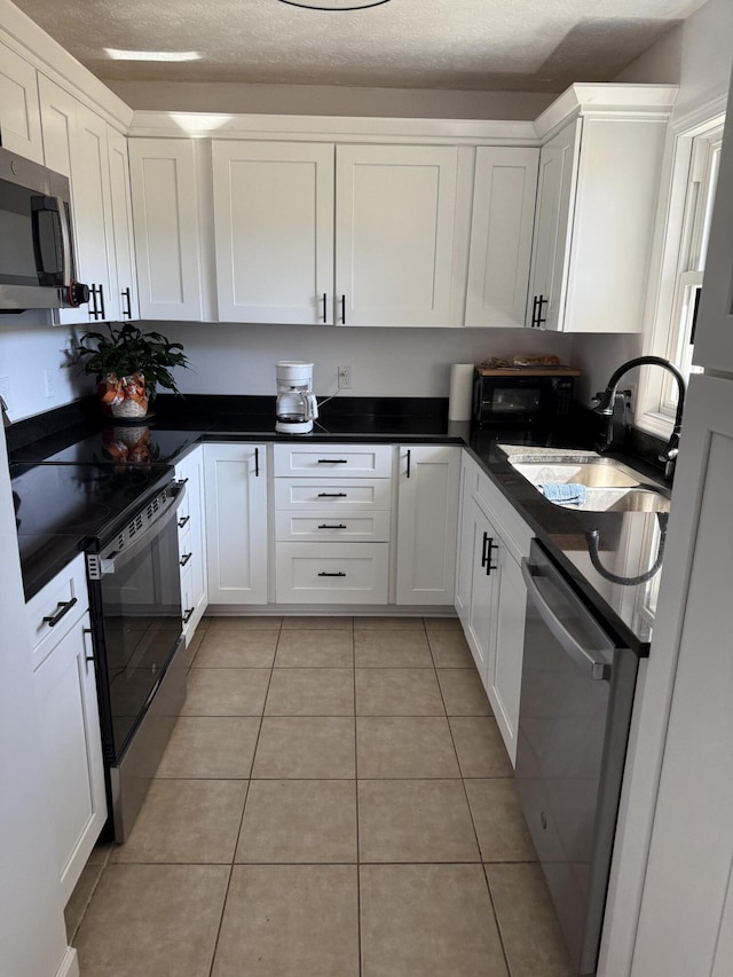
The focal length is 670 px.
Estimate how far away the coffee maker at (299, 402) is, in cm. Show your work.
Opposite edges: (297, 361), (296, 434)
Real span ≈ 33.6 cm
Apparent span = √((297 - 296)² + (434 - 361)²) = 73 px
Depth = focal length · real span / apparent span = 670 · 33.6 / 73 = 308.4 cm
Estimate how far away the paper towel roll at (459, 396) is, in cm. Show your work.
Opposite edges: (462, 363), (459, 423)
Real span ≈ 29.4 cm
Apparent span = √((462 - 459)² + (423 - 363)²) = 60 px
Depth = focal length · real span / apparent span = 670 · 29.4 / 60 = 328.3 cm
